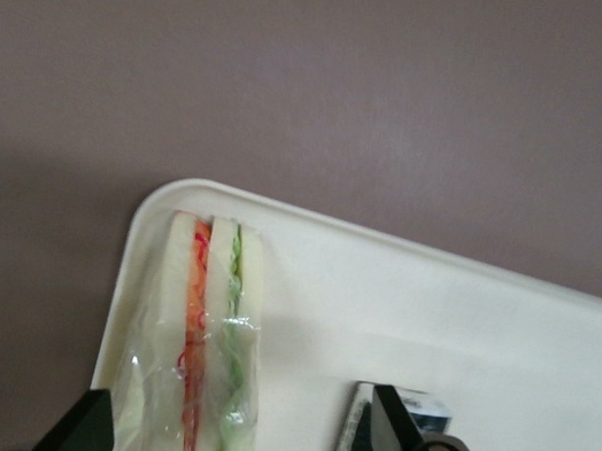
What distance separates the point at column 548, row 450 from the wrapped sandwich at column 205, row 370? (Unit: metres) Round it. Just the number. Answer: 0.26
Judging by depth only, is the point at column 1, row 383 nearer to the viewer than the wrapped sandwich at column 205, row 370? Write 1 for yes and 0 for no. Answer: 0
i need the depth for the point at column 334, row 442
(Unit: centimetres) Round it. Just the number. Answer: 27
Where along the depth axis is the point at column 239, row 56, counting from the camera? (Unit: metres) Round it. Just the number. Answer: 0.24
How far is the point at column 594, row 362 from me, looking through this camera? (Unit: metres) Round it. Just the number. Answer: 0.29
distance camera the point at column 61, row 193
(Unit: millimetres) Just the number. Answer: 235
